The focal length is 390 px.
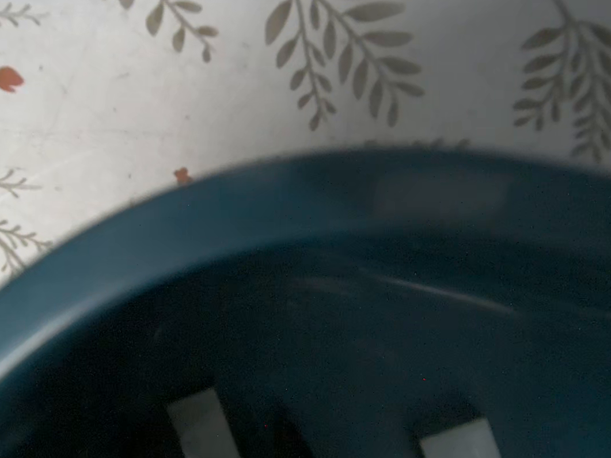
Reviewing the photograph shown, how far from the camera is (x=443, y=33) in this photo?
0.097m

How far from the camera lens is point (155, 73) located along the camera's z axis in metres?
0.086

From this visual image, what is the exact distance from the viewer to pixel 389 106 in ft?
0.317

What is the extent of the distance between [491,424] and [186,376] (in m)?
0.073

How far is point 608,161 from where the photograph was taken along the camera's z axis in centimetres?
10.7

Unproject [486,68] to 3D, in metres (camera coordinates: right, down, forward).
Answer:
(0.039, -0.034, 0.100)

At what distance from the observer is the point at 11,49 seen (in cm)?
7.9

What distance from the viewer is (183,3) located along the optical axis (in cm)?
8.6

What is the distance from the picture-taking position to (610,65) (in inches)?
4.11

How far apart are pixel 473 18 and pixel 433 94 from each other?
0.69 inches

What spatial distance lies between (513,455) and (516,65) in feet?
0.279

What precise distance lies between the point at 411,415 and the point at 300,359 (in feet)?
0.096

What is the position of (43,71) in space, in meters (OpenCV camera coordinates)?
(-0.063, -0.036, 0.081)

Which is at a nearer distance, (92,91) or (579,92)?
(92,91)

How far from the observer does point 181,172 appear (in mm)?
89

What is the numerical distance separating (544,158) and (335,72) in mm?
51

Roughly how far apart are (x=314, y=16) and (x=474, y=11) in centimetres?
3.6

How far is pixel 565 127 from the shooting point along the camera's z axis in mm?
104

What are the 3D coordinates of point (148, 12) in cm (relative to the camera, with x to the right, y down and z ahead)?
(-3.7, -4.8, 8.4)
